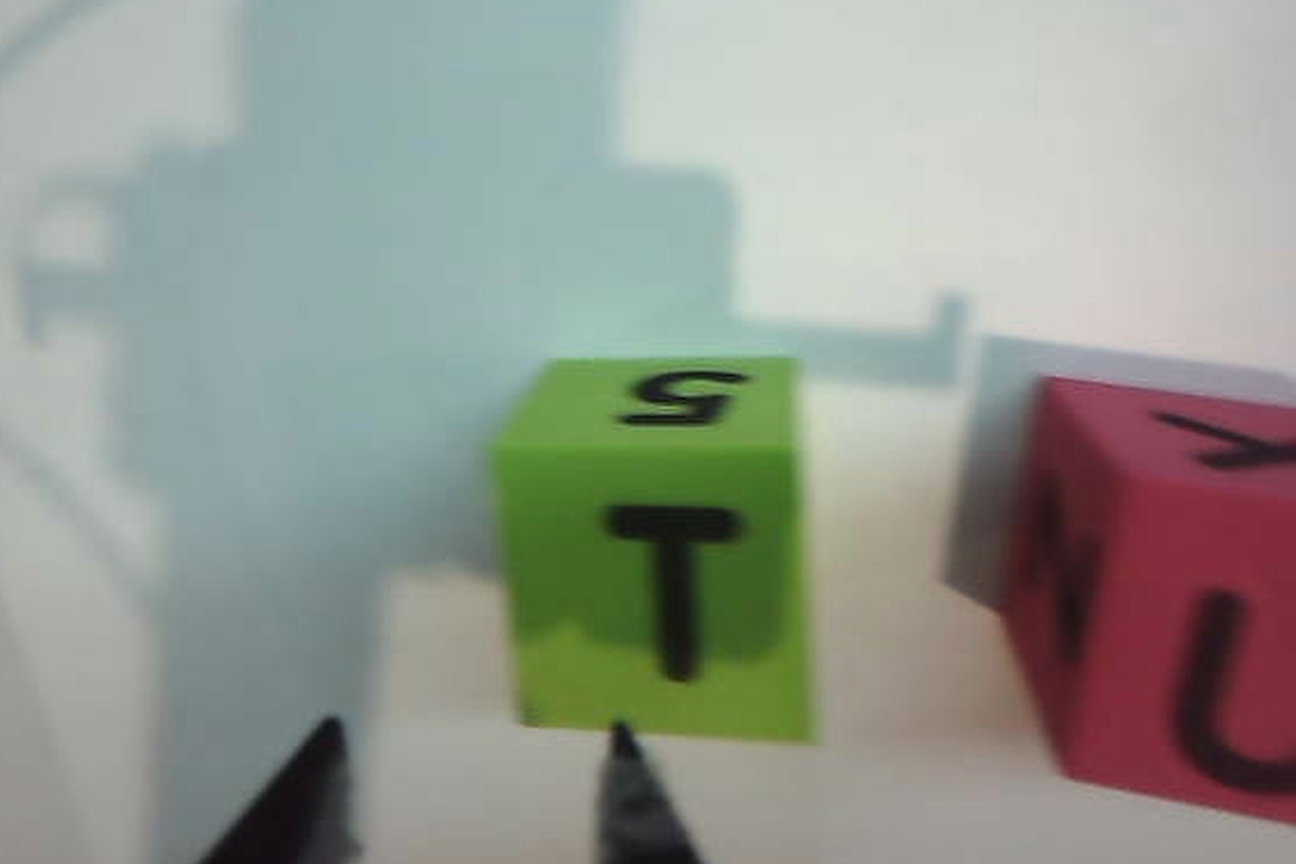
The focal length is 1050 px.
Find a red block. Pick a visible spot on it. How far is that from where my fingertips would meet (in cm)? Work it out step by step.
Where the fingertips would meet: pixel (473, 762), depth ≈ 9.5 cm
Red block: pixel (1149, 587), depth ≈ 15.1 cm
Ahead = object depth - fingertip depth = 15.1 - 9.5 = 5.6 cm
Right of the fingertips ≈ 9.1 cm
Down from the fingertips ≈ -0.3 cm
Total distance = √(ahead² + right² + down²) = √(5.6² + 9.1² + (-0.3)²) = 10.7 cm
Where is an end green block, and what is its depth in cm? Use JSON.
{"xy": [645, 472], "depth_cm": 16.3}
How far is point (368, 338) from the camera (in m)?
0.222
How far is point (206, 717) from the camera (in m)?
0.257
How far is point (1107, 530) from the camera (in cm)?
15.4
